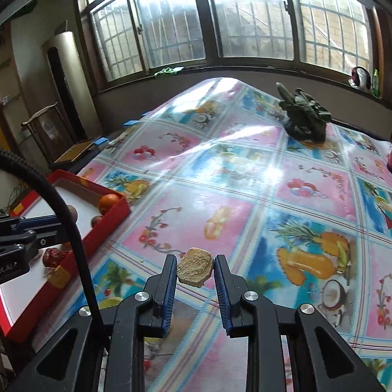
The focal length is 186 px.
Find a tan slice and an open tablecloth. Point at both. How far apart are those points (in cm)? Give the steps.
Tan slice: pixel (195, 270), depth ≈ 11.5 cm
Open tablecloth: pixel (251, 187), depth ≈ 25.1 cm
Offset in the image plane ≈ 10.9 cm
Depth offset = 25.1 - 11.5 = 13.6 cm
Straight-line distance = sqrt(offset in the image plane^2 + depth offset^2) = sqrt(10.9^2 + 13.6^2) = 17.4 cm
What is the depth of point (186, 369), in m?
0.115
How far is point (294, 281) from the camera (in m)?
0.154
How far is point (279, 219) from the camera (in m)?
0.207
